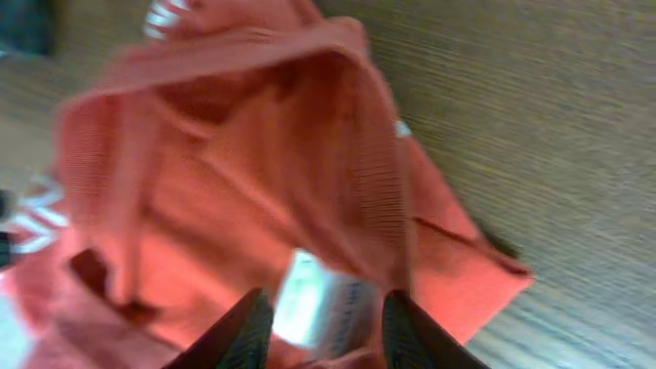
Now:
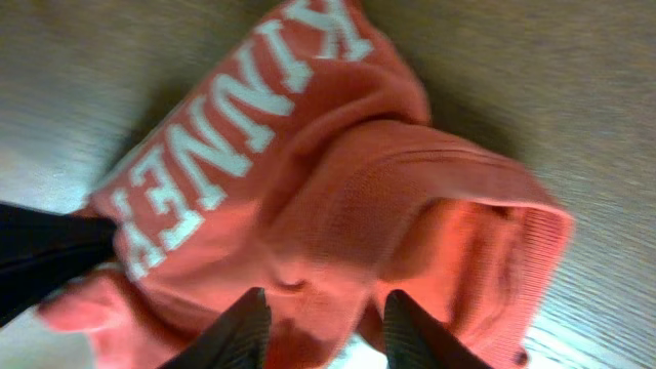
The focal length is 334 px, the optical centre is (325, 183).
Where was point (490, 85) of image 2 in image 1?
[594, 80]
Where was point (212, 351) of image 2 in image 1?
on the gripper
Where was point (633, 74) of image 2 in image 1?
out of view
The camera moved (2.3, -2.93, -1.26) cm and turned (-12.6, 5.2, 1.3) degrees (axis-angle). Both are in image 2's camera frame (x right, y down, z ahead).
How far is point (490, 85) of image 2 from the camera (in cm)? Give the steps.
In image 1: (594, 80)
Lens distortion: small
With the camera's turn undone = (594, 80) rotated by (12.6, -5.2, -1.3) degrees = (567, -3)
Shift in y = -3 − 85 = -88 px
Pixels from centre = -3 − 183 = -186 px
Depth = (focal length × move down − pixels from centre × move ahead) ÷ shift = (334 × (-2.93) − (-186) × (-1.26)) ÷ (-88) = (-978.62 − 234.36) ÷ (-88) = -1212.98 ÷ (-88) = 13.8 cm
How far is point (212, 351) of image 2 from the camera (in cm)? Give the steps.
In image 1: it moves with the camera, so can't triangulate
Estimated depth ≈ 5.9 cm
